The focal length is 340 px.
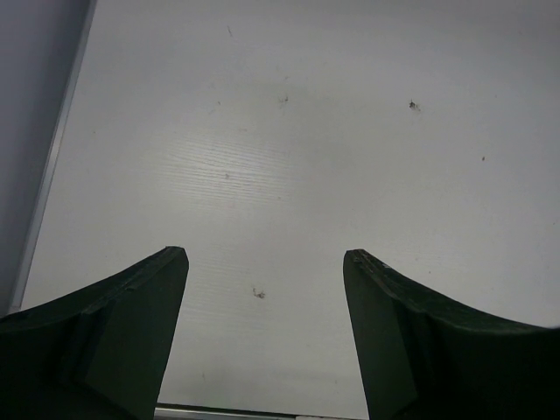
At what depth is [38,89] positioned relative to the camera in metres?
0.444

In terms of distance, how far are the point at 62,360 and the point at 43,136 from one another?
48.5 cm

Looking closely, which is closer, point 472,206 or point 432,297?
point 432,297

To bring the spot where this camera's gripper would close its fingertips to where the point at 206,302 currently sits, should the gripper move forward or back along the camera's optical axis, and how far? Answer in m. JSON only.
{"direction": "forward", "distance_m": 0.279}

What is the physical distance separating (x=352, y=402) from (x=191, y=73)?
0.487 m

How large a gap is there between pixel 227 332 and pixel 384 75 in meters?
0.427

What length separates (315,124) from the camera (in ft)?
1.584

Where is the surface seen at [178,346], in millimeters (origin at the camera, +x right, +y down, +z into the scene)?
(-119, 160, 416)

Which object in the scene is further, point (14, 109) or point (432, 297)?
point (14, 109)

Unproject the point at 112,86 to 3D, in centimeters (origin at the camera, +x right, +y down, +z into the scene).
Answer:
(-22.4, -17.7, 46.3)

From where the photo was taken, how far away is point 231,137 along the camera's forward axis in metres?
0.467

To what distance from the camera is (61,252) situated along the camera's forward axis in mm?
421

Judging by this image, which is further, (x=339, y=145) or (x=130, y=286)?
(x=339, y=145)

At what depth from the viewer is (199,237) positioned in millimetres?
441

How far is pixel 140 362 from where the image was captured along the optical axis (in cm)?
10.1

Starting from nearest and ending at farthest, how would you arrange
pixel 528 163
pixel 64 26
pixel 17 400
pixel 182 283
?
pixel 17 400
pixel 182 283
pixel 64 26
pixel 528 163

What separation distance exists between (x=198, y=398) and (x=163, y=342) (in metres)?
0.342

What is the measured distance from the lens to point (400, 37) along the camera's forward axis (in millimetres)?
522

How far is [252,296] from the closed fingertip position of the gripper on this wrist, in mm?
299

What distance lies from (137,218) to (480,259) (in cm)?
46.9

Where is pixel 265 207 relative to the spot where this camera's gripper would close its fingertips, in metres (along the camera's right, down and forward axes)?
(-0.009, -0.028, 0.306)

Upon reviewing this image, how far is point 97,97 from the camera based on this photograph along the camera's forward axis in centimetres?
45.8

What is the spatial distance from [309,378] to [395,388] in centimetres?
37.4

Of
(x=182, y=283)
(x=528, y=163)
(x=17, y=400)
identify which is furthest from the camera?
(x=528, y=163)

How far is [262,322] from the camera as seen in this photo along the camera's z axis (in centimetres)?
43.1

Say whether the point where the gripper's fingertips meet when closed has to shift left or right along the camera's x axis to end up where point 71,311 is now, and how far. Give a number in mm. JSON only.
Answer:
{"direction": "left", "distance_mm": 41}

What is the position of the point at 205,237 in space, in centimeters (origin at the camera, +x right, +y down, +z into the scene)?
(-9.2, 2.8, 44.1)
